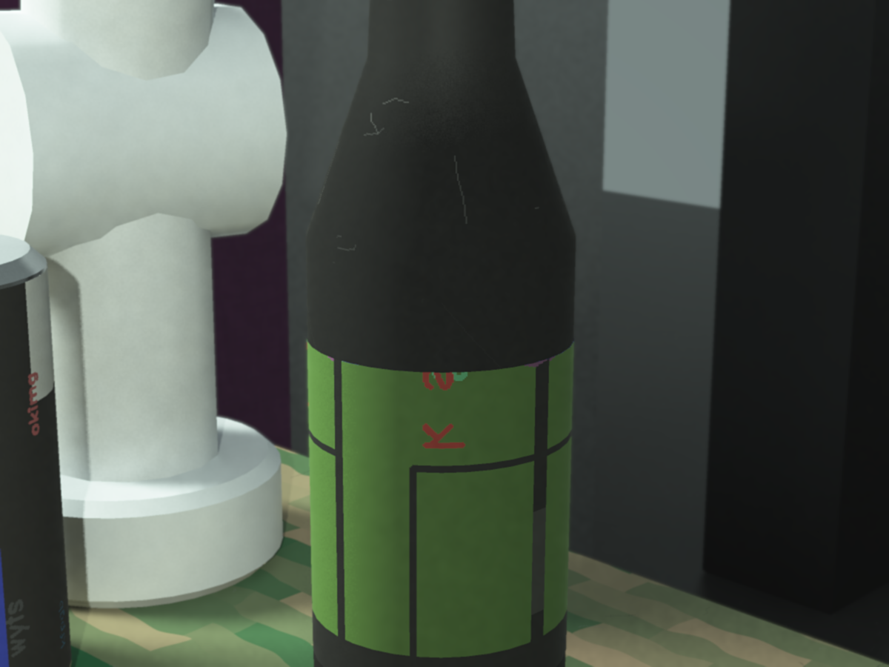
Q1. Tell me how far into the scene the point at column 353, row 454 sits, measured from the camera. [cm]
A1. 34.5 centimeters

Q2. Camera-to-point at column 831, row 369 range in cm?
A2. 231.1 centimeters

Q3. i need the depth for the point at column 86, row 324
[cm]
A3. 48.7 centimeters

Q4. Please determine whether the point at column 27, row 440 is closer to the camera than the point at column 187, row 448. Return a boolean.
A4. true

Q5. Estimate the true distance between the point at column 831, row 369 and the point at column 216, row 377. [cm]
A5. 109.8 centimeters

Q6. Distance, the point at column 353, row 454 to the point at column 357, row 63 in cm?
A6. 134.2 centimeters

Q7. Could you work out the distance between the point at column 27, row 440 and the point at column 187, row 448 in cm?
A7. 10.1 centimeters

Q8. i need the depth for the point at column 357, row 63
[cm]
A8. 165.0 centimeters

